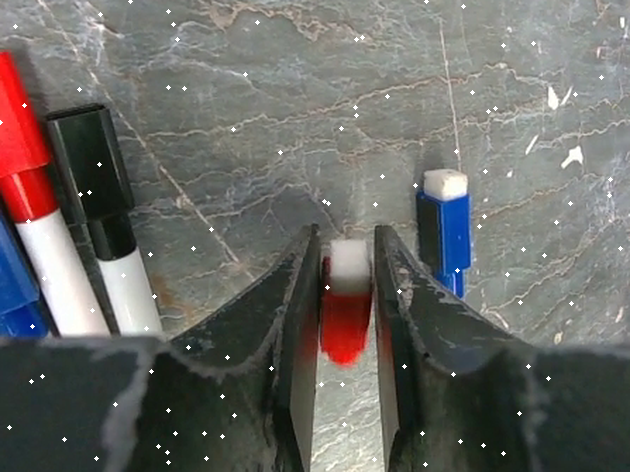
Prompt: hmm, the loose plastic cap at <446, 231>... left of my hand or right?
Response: right

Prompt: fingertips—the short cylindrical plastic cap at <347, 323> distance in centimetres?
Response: 2.5cm

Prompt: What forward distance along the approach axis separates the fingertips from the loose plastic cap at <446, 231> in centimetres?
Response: 0.8cm

